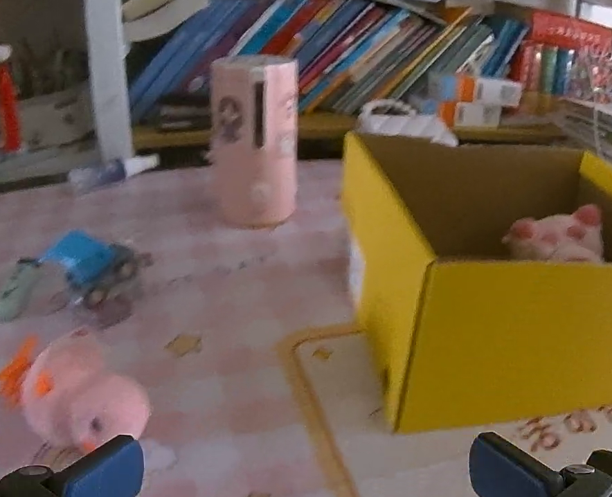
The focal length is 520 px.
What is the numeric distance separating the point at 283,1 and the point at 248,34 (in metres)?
0.072

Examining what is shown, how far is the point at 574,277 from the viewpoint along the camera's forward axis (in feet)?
0.822

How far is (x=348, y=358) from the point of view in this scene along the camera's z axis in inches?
14.00

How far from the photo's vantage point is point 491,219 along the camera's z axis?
47.4 cm

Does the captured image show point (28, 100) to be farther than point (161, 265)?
Yes

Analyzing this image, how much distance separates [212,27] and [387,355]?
570 millimetres

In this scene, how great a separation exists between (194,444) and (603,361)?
0.263 metres

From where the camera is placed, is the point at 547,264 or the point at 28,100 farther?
the point at 28,100

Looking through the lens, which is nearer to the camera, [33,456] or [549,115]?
[33,456]

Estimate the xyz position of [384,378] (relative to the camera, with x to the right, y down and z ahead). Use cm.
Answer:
(5.0, 8.2, 31.8)

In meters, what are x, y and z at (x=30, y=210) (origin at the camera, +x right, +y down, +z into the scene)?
(-0.336, -0.055, 0.569)

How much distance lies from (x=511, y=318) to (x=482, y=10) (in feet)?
2.523

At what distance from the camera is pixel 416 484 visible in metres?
0.263

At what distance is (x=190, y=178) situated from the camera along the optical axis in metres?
0.649

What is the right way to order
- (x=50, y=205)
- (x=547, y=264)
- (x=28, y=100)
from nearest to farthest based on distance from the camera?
(x=547, y=264) → (x=50, y=205) → (x=28, y=100)

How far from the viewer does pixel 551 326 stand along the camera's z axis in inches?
10.50

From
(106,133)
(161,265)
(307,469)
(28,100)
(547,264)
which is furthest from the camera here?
(28,100)

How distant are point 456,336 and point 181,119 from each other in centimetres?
54.8

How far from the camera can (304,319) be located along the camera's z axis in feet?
1.294

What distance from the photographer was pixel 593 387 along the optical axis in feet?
0.988

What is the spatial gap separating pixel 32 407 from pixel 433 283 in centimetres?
22.6

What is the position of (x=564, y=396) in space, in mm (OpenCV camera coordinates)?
(171, 93, 300)

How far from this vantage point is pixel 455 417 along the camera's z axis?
0.971 ft
